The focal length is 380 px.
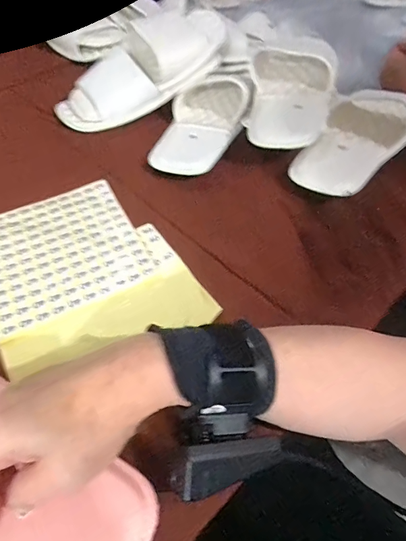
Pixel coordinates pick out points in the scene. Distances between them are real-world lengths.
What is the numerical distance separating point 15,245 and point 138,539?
0.920 feet

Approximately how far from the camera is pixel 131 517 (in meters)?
0.220

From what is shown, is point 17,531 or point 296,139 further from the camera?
point 296,139

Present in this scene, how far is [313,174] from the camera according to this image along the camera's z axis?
0.395 meters

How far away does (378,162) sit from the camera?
413 millimetres

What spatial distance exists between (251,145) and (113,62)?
0.232 m

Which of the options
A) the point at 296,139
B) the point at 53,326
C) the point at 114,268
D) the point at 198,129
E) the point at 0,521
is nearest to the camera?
the point at 0,521

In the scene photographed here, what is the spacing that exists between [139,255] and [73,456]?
201mm

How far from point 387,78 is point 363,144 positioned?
1.351ft

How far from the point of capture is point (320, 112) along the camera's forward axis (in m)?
0.442

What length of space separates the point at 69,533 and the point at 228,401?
0.390 ft

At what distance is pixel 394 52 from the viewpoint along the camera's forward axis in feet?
2.404

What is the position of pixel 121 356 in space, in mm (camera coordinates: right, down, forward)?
(-44, 47, 207)

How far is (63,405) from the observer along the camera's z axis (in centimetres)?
19.1

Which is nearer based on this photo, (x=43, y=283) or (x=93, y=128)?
(x=43, y=283)

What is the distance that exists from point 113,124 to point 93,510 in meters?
0.436

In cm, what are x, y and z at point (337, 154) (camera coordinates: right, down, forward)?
(14.7, -12.7, 41.4)

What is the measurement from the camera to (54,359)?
304 millimetres

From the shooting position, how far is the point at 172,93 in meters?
0.496

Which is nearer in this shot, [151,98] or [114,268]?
[114,268]

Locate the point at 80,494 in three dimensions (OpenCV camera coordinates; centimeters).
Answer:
(-7.3, 13.4, 22.7)

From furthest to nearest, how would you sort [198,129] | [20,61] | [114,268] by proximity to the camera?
[20,61], [198,129], [114,268]

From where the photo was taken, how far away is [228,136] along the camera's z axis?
1.506 feet
